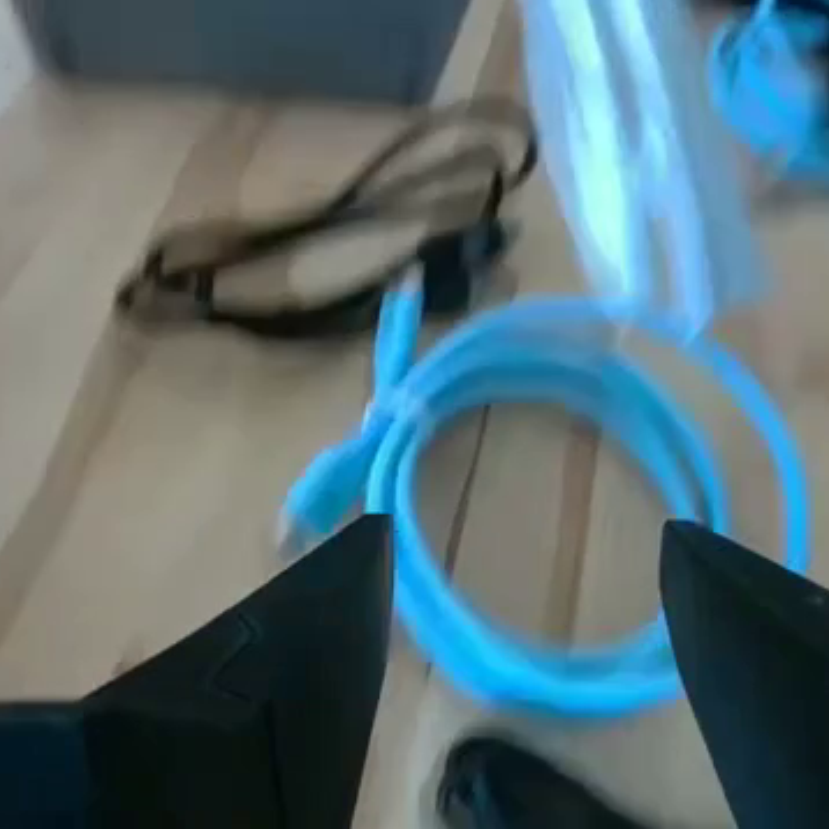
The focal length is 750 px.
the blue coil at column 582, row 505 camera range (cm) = 27.2
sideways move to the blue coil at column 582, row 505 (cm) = 3.4 to the right
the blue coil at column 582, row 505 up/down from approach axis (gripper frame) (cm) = 6.7 down
